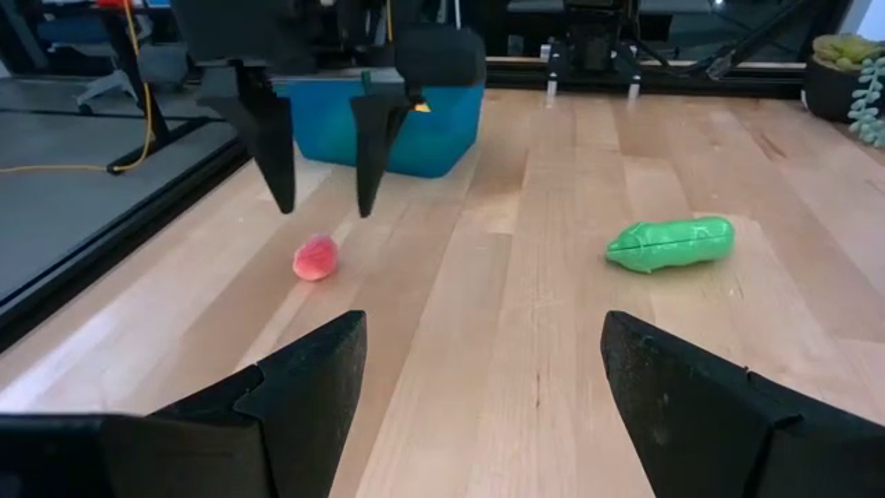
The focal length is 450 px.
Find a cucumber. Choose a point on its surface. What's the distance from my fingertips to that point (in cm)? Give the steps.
Where the fingertips would meet: pixel (488, 332), depth: about 11.0 cm
Cucumber: pixel (653, 246), depth: about 29.3 cm
Forward = object depth - fingertip depth = 29.3 - 11.0 = 18.3 cm
Right of the fingertips: about 12.5 cm
Down from the fingertips: about -2.3 cm
Distance = sqrt(forward^2 + right^2 + down^2) = sqrt(18.3^2 + 12.5^2 + (-2.3)^2) = 22.3 cm
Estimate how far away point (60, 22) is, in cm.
275.9
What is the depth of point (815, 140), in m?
0.466
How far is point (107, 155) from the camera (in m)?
2.327
